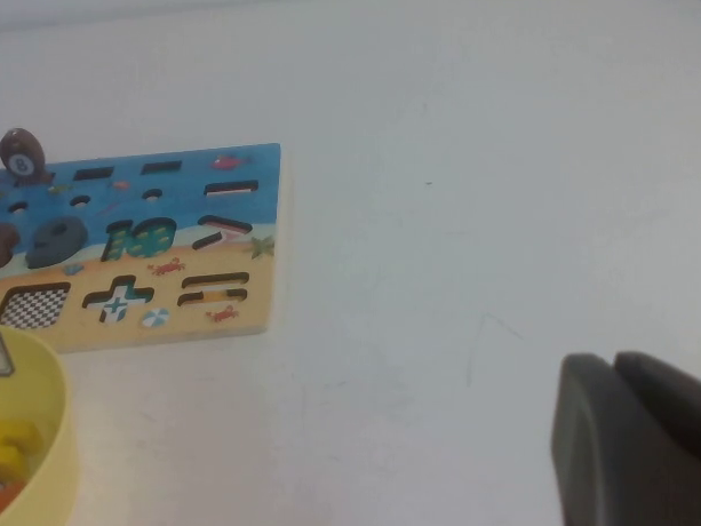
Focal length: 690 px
What is the distance between the camera and the yellow bowl (mm)? Roughly is fine. Return JSON.
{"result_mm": 280}
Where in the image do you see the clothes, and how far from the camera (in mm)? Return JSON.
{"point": null, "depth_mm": null}
